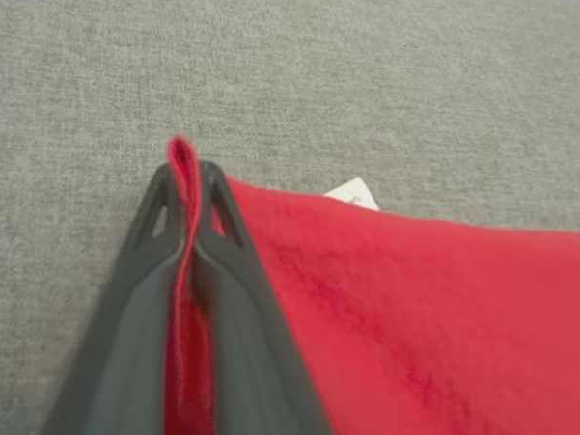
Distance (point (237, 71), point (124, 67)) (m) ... 0.036
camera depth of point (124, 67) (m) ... 0.128
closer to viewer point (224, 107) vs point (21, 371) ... point (21, 371)
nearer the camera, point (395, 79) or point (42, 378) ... point (42, 378)
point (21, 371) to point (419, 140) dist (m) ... 0.131
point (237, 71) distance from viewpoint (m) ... 0.145
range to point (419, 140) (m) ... 0.162
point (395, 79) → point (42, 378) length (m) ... 0.143
